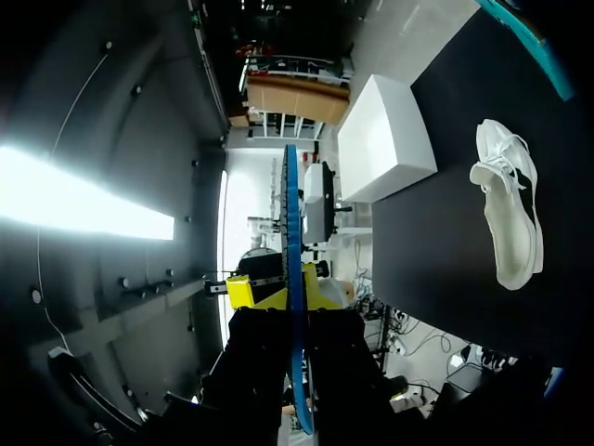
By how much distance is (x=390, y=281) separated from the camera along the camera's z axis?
0.619 metres

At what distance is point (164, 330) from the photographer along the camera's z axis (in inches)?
111.31

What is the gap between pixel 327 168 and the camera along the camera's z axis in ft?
5.427

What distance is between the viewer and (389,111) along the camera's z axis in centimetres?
39.9

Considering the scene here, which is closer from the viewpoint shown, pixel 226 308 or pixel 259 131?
pixel 226 308

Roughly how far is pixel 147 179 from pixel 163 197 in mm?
652

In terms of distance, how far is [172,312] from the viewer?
3.247 m

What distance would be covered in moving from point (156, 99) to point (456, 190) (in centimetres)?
382.7

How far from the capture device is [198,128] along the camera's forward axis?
3.905 m

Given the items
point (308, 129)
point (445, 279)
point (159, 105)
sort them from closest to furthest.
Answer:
point (445, 279)
point (159, 105)
point (308, 129)

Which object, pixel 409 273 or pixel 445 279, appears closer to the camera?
pixel 445 279

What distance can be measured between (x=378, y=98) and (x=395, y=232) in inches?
16.87

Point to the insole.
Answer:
[290, 233]

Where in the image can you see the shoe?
(510, 209)

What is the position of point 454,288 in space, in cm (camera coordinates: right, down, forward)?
(36.2, 16.0, 32.8)

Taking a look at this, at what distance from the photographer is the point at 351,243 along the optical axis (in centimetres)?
289.4

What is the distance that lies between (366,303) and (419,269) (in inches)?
66.87

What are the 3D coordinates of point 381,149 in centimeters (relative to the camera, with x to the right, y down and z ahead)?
(20.9, -17.5, 43.8)

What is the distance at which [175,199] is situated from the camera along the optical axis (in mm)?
3599
